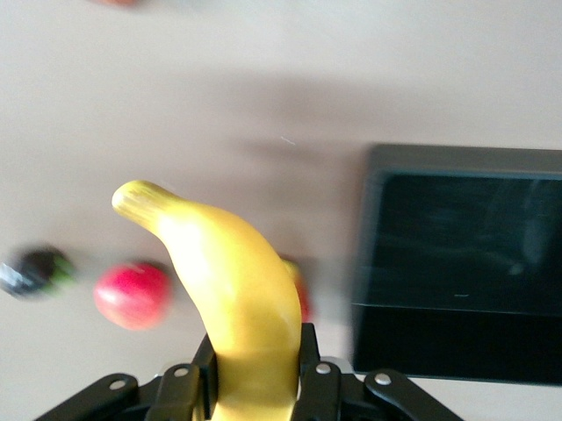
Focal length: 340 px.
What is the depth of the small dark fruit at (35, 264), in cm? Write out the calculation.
True span ≈ 6.0 cm
Opposite edges: (33, 248), (40, 295)
Span in pixels = √((40 − 33)² + (295 − 248)²) = 48 px
Distance = focal length × true span / span in pixels = 340 × 6.0 / 48 = 42.5 cm
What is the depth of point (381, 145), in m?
0.350
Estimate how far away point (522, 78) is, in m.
0.313
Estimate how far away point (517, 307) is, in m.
0.442
